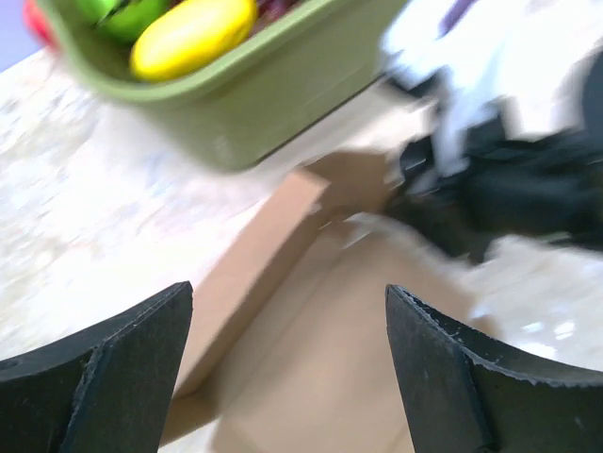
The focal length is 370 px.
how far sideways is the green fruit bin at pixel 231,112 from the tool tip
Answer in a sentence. The lateral move that lines the hand up with the green fruit bin at pixel 231,112 is 48 millimetres to the left.
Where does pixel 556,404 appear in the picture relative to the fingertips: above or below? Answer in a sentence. Pixel 556,404 appears below the fingertips in the picture.
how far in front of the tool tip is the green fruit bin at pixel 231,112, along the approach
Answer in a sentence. Looking down the gripper's axis, the fingertips are behind the green fruit bin at pixel 231,112 by 170 millimetres.
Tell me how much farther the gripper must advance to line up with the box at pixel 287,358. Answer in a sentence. The box at pixel 287,358 lies ahead of the gripper tips, along the gripper axis, by 55 millimetres.
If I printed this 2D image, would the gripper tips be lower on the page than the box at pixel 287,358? No.
